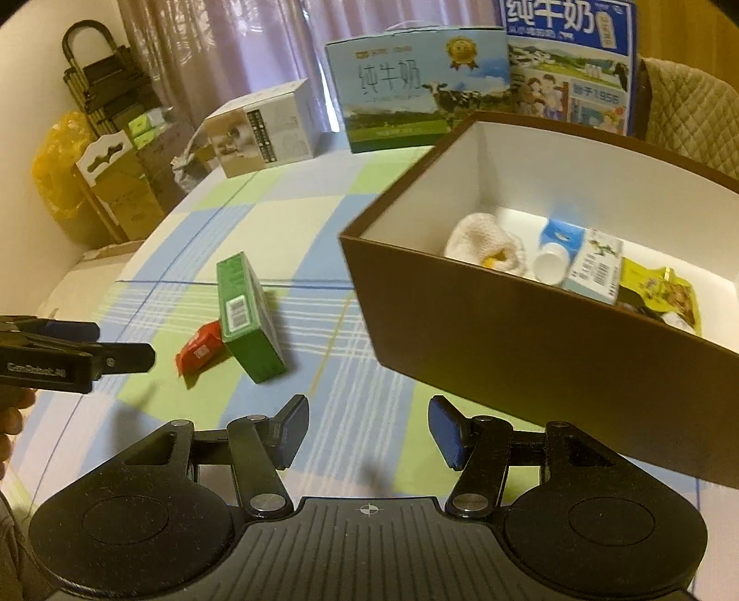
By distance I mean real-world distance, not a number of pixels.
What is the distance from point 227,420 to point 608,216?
411 mm

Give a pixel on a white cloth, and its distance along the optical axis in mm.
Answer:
[481,243], 250 mm

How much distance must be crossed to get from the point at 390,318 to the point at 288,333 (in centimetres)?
12.8

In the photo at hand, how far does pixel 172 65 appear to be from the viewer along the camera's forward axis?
121.8 centimetres

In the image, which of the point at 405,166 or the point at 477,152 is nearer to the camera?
the point at 477,152

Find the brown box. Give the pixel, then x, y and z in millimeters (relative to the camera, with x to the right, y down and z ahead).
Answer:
[531, 338], at (76, 8, 149)

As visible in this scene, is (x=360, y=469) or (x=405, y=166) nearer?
(x=360, y=469)

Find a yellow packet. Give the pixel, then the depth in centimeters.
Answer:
[656, 289], 22.5 centimeters

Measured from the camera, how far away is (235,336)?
0.235 meters

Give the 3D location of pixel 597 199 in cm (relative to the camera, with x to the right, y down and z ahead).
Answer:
(23.6, -12.4, 28.4)

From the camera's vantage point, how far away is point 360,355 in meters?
0.272

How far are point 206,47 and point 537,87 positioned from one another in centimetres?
157.9

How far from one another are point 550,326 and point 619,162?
24.4cm

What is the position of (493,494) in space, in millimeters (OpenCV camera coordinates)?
(25, 35, 59)

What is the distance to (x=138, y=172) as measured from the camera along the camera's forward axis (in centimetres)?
92.2

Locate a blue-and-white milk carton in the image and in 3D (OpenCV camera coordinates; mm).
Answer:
(582, 266), at (159, -40, 220)

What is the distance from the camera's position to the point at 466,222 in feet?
0.817

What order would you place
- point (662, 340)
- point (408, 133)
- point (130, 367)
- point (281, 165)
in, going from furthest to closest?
point (281, 165)
point (408, 133)
point (130, 367)
point (662, 340)

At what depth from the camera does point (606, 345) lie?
4.87 inches

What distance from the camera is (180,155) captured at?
100.8 centimetres

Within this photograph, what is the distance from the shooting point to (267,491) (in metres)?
0.061
